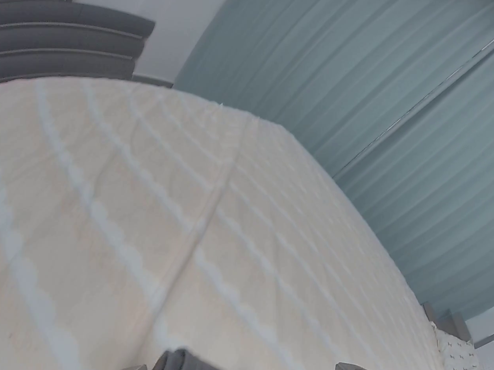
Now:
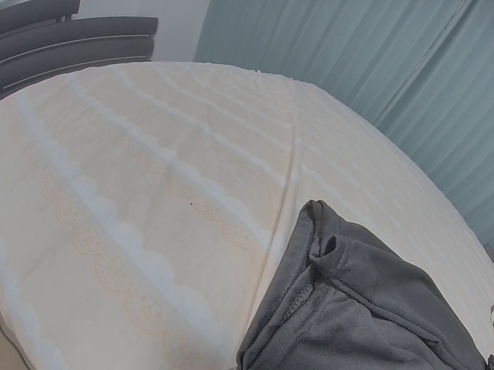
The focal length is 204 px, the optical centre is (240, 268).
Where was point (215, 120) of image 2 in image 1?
[111, 175]
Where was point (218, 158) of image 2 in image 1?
[76, 248]
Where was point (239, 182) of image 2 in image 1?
[86, 291]
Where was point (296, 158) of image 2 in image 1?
[197, 239]
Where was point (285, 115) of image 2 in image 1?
[219, 167]
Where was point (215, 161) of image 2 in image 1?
[69, 254]
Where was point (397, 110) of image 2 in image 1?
[360, 166]
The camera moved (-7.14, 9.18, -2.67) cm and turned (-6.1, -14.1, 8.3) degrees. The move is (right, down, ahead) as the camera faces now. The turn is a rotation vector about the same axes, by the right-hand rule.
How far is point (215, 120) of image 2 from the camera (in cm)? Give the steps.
Same point in image 1: (111, 175)
Lens distortion: too large to triangulate
Depth ≈ 23.1 cm
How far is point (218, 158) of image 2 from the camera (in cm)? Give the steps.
Same point in image 1: (76, 248)
Lens distortion: too large to triangulate
Depth ≈ 18.3 cm
